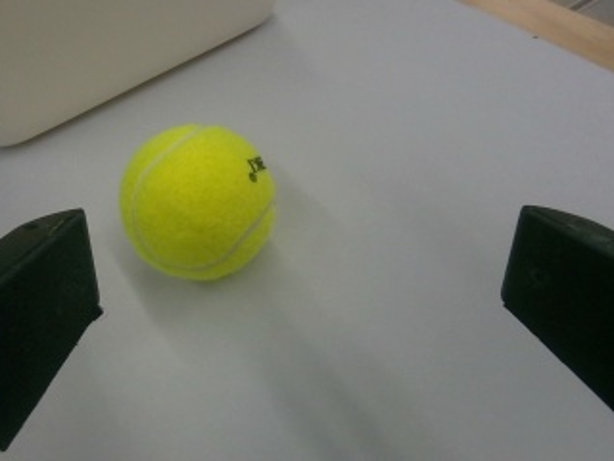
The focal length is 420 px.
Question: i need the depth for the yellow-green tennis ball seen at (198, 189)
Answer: The yellow-green tennis ball seen at (198, 189) sits about 0.154 m away.

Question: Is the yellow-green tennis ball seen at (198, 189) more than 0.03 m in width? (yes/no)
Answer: yes

